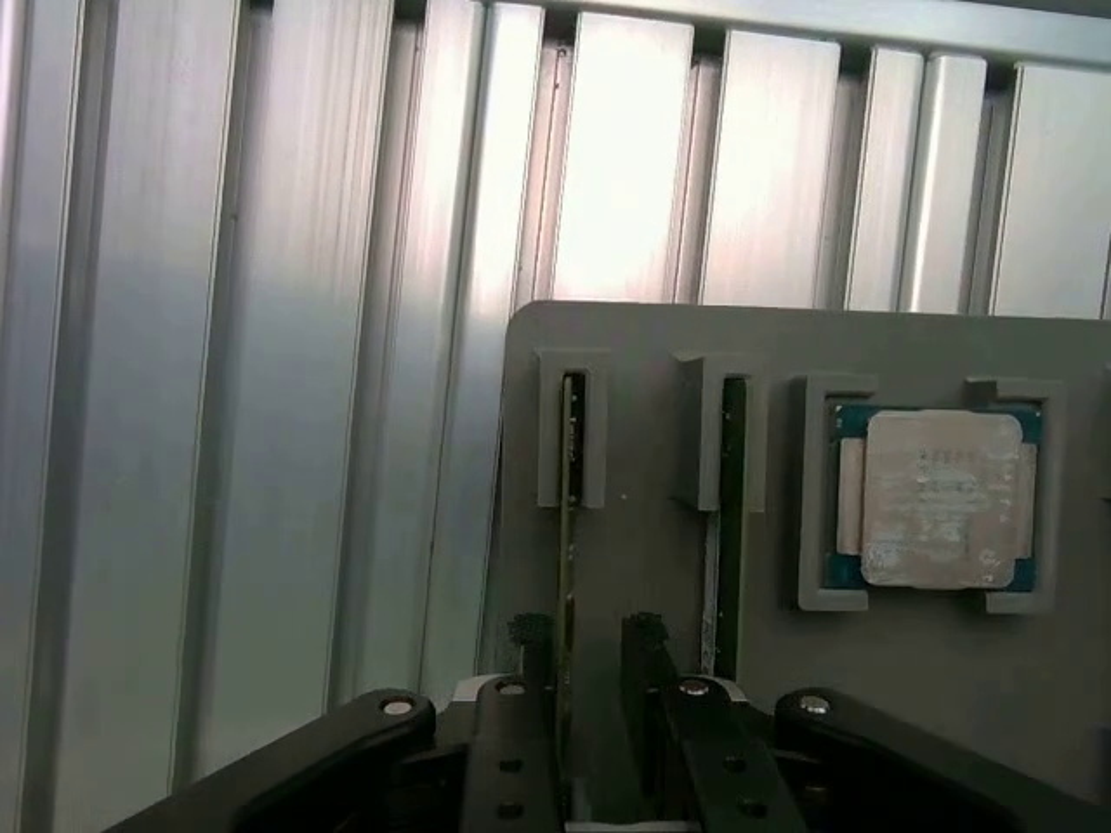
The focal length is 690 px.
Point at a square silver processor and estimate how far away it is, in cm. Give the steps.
Location: (946, 502)
Opposite edges: (942, 589), (951, 412)
Size in the image = sqrt((951 - 942)^2 + (589 - 412)^2) = 177 px
Physical size: about 4.3 cm
Depth = focal length * physical size / size in the image = 690 * 4.3 / 177 = 16.8 cm
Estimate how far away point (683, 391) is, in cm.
17.1
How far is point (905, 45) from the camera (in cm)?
18.4
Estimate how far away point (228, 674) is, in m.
0.181
